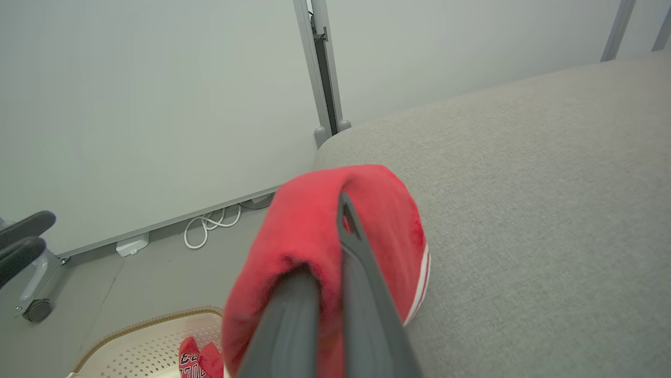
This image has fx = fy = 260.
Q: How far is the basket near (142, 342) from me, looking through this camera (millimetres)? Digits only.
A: 465
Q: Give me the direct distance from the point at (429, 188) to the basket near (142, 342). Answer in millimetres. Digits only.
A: 580
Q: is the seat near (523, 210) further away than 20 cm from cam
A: Yes
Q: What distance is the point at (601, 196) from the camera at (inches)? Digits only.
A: 9
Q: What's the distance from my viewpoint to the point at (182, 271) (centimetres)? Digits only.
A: 74
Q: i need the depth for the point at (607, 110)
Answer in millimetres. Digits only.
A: 346
